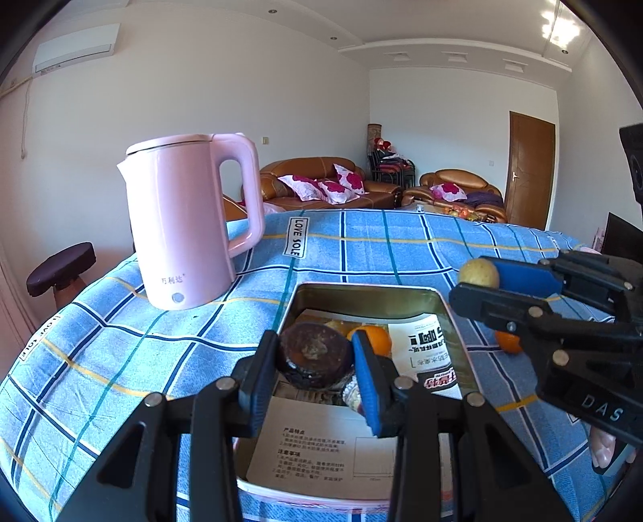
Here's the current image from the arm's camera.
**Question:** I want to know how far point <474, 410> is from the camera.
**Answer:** 5.8 cm

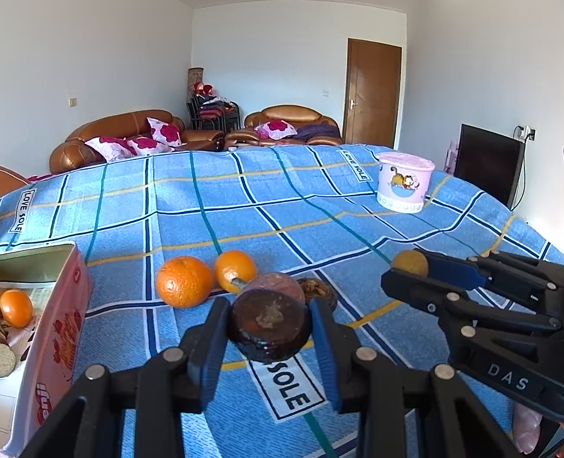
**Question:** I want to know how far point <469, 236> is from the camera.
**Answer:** 33.1 cm

